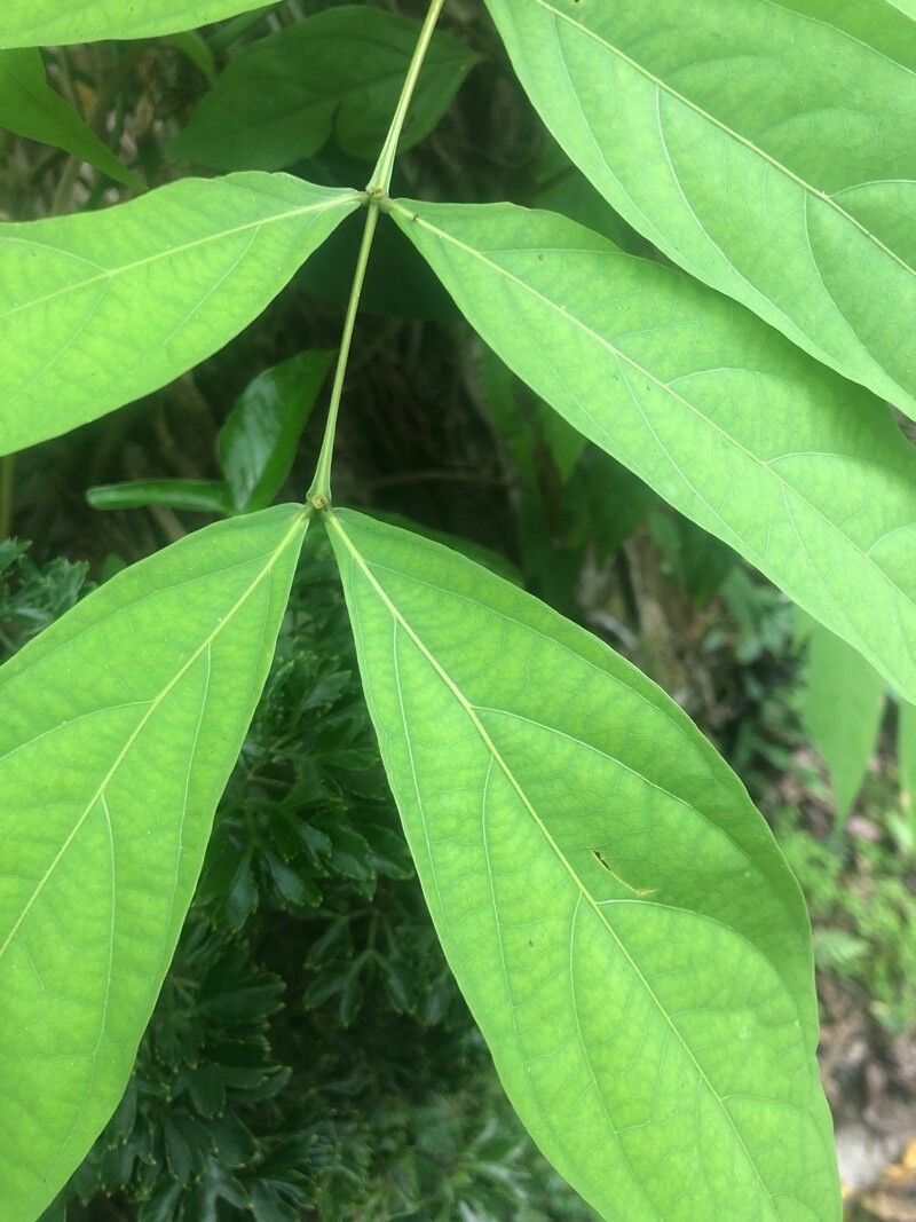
The green leaflet @ (842, 711) lies at roughly 421 millimetres from the camera.
The estimated depth of the spot at pixel (752, 931) from the camera is 236 millimetres.
Seen from the camera, the spot at pixel (467, 647) lies at a depth of 244 millimetres.
The real-world distance between the green leaflet @ (842, 711) and the spot at pixel (752, 931) is approximately 201 millimetres.
Measured in 3D, the distance from the spot at pixel (740, 270) to the spot at pixel (467, 647) is 93 millimetres.
The z-distance from the camera to the spot at pixel (502, 223) is 259 millimetres.
Relative to the camera, the spot at pixel (740, 270) sits at a depth of 248 millimetres.
